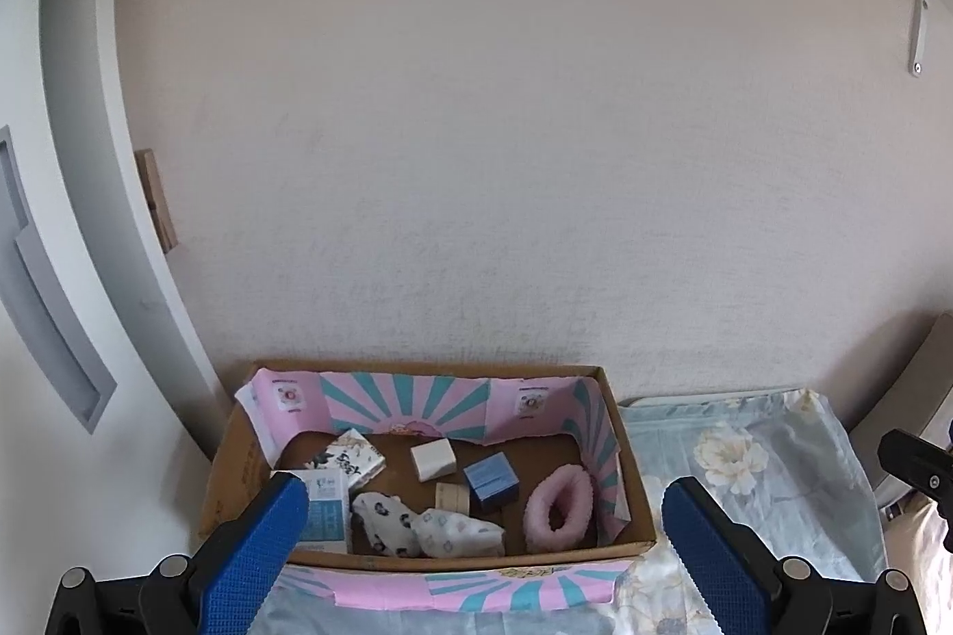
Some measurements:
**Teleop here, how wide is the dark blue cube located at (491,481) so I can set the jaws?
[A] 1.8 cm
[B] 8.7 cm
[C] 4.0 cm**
[C]

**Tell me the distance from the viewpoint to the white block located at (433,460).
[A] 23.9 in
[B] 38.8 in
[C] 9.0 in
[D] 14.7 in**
[D]

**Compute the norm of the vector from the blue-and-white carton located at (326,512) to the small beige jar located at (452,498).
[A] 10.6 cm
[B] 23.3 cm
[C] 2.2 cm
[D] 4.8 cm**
[A]

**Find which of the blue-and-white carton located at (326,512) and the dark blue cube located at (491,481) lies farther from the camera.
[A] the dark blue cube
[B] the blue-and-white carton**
[A]

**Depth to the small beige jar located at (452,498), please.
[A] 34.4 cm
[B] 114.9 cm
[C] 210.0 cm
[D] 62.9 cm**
[A]

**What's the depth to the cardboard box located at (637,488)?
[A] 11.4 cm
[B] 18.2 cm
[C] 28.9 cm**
[C]

